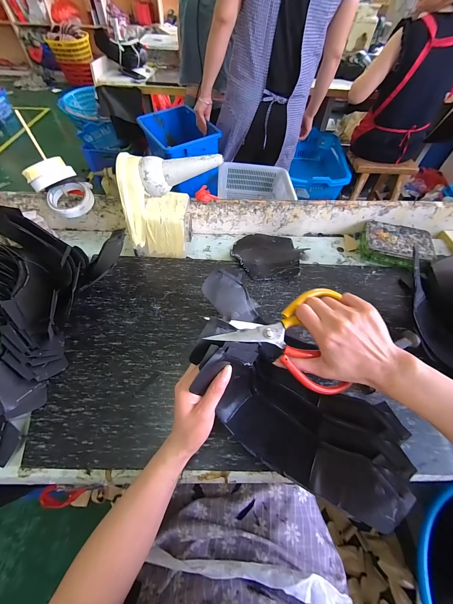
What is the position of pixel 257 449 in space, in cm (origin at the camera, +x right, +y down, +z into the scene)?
(4.4, 21.0, 34.2)

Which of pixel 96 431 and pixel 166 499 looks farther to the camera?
pixel 96 431

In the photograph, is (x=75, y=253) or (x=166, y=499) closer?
(x=166, y=499)

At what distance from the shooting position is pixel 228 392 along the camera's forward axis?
0.325 metres

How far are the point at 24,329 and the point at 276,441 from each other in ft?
1.362

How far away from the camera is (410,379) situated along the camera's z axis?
0.249m

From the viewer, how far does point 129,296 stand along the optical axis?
19.51 inches

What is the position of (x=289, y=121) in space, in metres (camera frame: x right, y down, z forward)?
(0.281, -0.801, 1.072)

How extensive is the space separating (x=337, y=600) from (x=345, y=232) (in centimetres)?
73.1

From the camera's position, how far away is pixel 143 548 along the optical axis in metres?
0.291

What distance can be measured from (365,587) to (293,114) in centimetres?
180.4

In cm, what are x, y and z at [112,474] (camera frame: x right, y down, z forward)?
(-16.6, 25.0, 35.0)

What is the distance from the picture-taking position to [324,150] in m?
1.816

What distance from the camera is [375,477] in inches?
12.41

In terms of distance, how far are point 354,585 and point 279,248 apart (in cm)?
115.7

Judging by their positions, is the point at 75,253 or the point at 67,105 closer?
the point at 75,253

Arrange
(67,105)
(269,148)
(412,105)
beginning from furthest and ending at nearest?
(67,105), (412,105), (269,148)

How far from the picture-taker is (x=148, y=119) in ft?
3.785

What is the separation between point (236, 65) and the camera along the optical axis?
0.938 m

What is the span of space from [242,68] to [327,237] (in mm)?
800

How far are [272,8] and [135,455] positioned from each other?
50.64 inches

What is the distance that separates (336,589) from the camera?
37.9 cm

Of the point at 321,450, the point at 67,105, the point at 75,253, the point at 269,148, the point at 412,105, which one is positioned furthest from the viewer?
the point at 67,105
